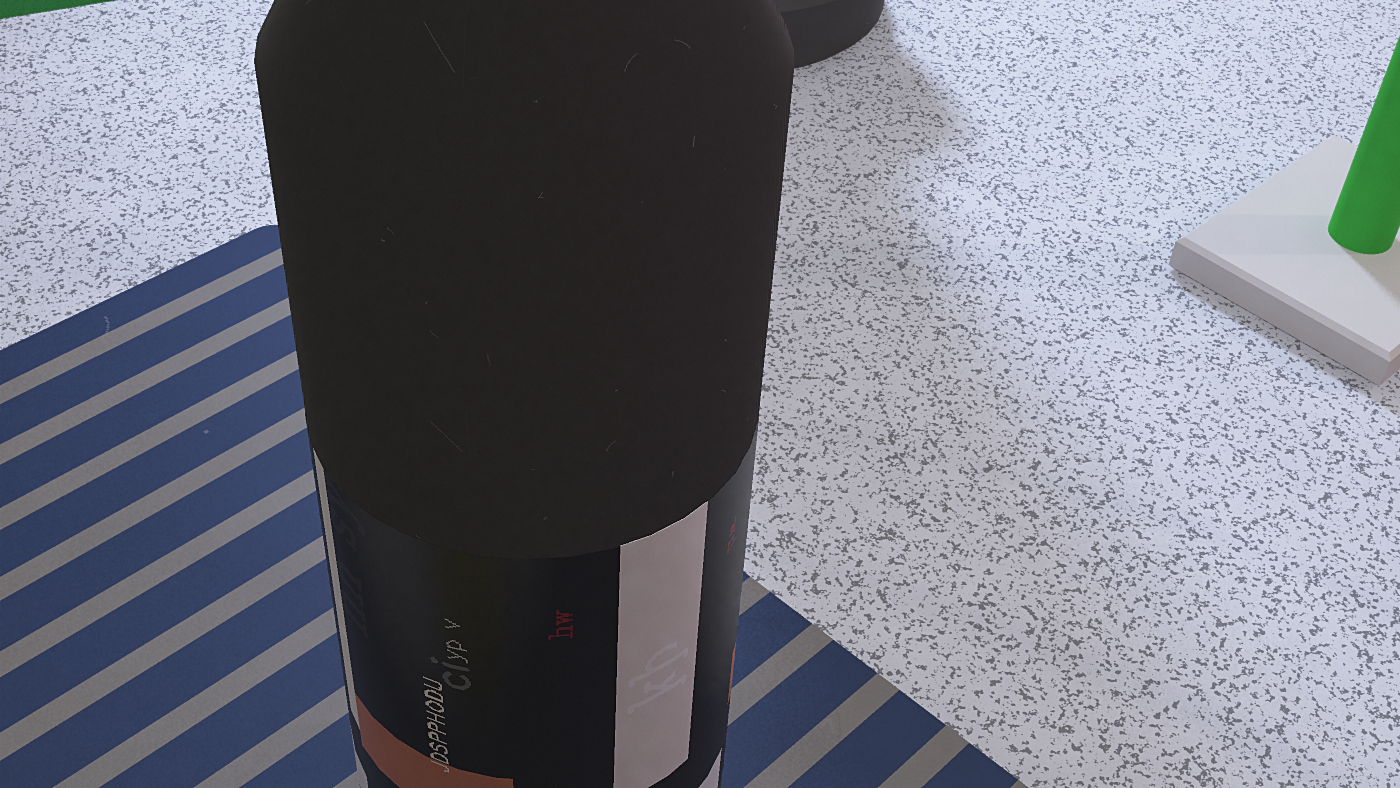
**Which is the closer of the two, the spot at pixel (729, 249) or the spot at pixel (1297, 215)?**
the spot at pixel (729, 249)

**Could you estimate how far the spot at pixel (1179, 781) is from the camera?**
approx. 457 mm

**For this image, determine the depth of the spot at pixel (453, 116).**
approx. 243 mm

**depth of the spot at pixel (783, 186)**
approx. 653 mm

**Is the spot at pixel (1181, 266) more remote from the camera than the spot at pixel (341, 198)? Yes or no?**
yes

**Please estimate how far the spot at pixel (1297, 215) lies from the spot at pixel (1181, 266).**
approx. 51 mm

